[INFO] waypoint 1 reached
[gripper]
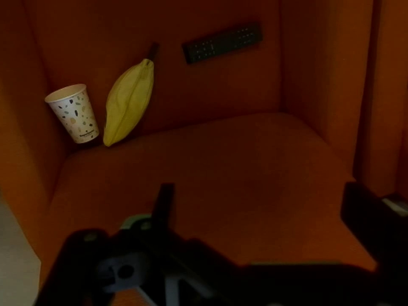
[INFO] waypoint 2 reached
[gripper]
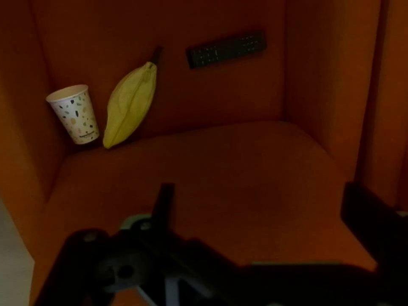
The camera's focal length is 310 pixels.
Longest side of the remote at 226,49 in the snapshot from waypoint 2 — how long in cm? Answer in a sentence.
The maximum extent of the remote at 226,49 in the snapshot from waypoint 2 is roughly 18.2 cm.
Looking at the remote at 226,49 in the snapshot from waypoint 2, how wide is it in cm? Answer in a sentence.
The breadth of the remote at 226,49 in the snapshot from waypoint 2 is about 4.4 cm.
